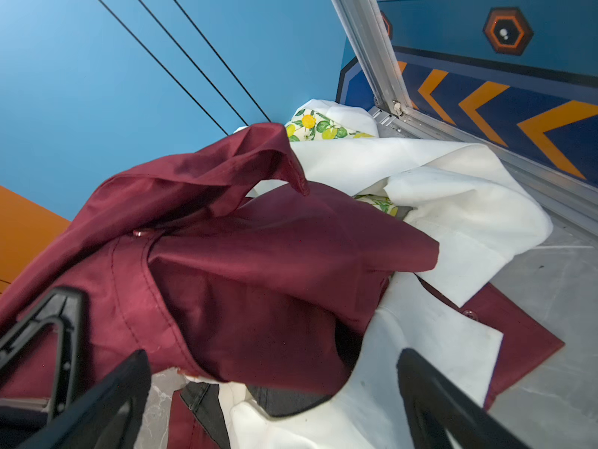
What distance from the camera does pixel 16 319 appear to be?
0.366ft

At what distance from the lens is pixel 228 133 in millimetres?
446

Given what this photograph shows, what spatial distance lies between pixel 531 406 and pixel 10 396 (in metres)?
0.317

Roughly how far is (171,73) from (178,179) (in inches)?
13.02

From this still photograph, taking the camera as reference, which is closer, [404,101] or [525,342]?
[525,342]

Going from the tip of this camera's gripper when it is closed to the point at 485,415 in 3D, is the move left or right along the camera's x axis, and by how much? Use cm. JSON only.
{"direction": "right", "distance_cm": 5.7}

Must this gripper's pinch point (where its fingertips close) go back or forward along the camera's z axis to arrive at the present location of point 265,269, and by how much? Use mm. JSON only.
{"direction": "forward", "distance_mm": 44}

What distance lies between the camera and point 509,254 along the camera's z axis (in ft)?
0.803

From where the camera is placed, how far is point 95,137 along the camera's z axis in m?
0.375

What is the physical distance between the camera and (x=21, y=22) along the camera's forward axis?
276mm

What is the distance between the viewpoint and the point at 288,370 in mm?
150

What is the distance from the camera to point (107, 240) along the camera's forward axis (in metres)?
0.131

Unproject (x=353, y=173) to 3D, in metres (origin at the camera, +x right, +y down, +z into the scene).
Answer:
(0.068, -0.063, 0.332)

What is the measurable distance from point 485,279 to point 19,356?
1.071 ft

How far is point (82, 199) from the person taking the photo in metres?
0.420

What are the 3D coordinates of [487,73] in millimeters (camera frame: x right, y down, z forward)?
(207, -157, 299)

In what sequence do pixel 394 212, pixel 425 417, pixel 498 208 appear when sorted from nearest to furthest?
1. pixel 425 417
2. pixel 498 208
3. pixel 394 212

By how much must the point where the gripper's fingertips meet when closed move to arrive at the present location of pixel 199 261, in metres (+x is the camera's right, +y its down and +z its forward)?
(-0.042, -0.030, 0.033)

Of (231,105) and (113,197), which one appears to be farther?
(231,105)

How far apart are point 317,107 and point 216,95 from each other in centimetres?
17.1

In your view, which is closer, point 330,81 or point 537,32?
point 537,32

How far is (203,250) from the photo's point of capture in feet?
0.434

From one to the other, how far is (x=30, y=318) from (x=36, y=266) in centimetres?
2.5

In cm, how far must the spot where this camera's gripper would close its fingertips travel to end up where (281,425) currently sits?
11.6

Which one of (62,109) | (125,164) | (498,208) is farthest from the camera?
(125,164)

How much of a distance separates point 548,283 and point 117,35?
21.52 inches

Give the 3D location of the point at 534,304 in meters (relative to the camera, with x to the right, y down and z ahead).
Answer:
(0.190, 0.060, 0.230)
